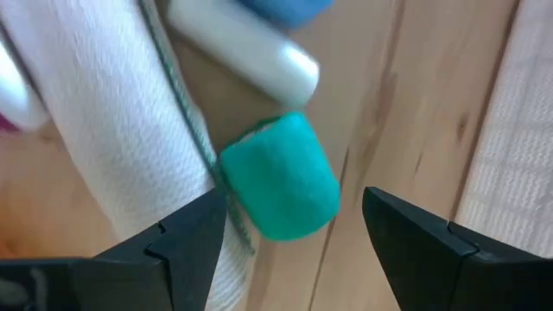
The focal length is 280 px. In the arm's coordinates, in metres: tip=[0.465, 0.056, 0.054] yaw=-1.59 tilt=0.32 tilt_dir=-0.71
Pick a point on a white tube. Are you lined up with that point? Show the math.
White tube: pixel (246, 52)
Where the gripper would land: (292, 193)
Gap right in the image ≈ -0.017 m
Gap up in the image ≈ 0.066 m
Image right, in the arm's axes = (cos(yaw), sin(yaw)) = (cos(-1.59), sin(-1.59)) = (-0.019, -1.000)
Image up, in the arm's axes = (-sin(yaw), cos(yaw)) = (1.000, -0.019)
Move = gap right * image right + gap up * image up = -0.017 * (-0.019, -1.000) + 0.066 * (1.000, -0.019) = (0.066, 0.016) m
Target = tip + move = (0.465, 0.056) + (0.066, 0.016) = (0.531, 0.072) m
Distance to move = sqrt(0.066^2 + 0.016^2) = 0.068 m
Lined up (within 0.02 m)? 0.068 >= 0.02, so no
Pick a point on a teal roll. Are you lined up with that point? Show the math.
Teal roll: pixel (281, 176)
Where the gripper would land: (292, 193)
Gap right in the image ≈ -0.005 m
Gap up in the image ≈ 0.008 m
Image right, in the arm's axes = (cos(yaw), sin(yaw)) = (cos(-1.59), sin(-1.59)) = (-0.019, -1.000)
Image up, in the arm's axes = (-sin(yaw), cos(yaw)) = (1.000, -0.019)
Move = gap right * image right + gap up * image up = -0.005 * (-0.019, -1.000) + 0.008 * (1.000, -0.019) = (0.008, 0.005) m
Target = tip + move = (0.465, 0.056) + (0.008, 0.005) = (0.473, 0.061) m
Distance to move = sqrt(0.008^2 + 0.005^2) = 0.009 m
Lined up (within 0.02 m)? 0.009 < 0.02, so yes
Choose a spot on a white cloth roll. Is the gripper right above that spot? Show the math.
White cloth roll: pixel (113, 130)
Where the gripper would land: (292, 193)
Gap right in the image ≈ -0.072 m
Gap up in the image ≈ 0.029 m
Image right, in the arm's axes = (cos(yaw), sin(yaw)) = (cos(-1.59), sin(-1.59)) = (-0.019, -1.000)
Image up, in the arm's axes = (-sin(yaw), cos(yaw)) = (1.000, -0.019)
Move = gap right * image right + gap up * image up = -0.072 * (-0.019, -1.000) + 0.029 * (1.000, -0.019) = (0.030, 0.071) m
Target = tip + move = (0.465, 0.056) + (0.030, 0.071) = (0.495, 0.127) m
Distance to move = sqrt(0.030^2 + 0.071^2) = 0.077 m
Lined up (within 0.02 m)? 0.077 >= 0.02, so no
